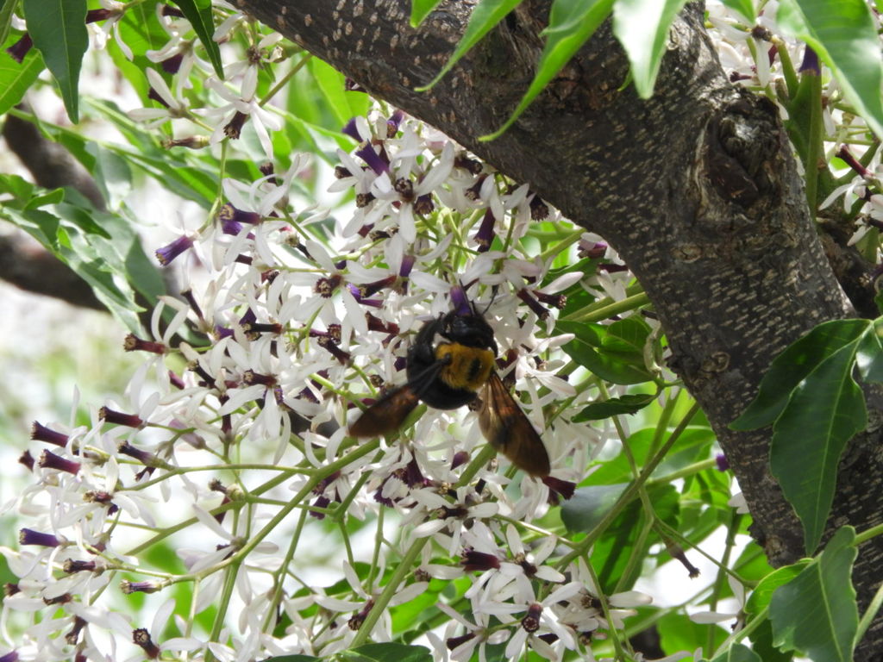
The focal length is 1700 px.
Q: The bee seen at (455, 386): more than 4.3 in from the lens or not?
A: Yep.
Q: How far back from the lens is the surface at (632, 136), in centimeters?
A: I'd say 23.2 cm.
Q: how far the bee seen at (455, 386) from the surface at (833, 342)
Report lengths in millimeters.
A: Estimated: 68 mm.
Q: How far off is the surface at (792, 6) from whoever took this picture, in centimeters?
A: Approximately 19.0 cm.
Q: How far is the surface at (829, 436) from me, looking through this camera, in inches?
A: Around 8.6 in.
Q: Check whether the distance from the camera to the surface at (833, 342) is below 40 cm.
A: Yep.
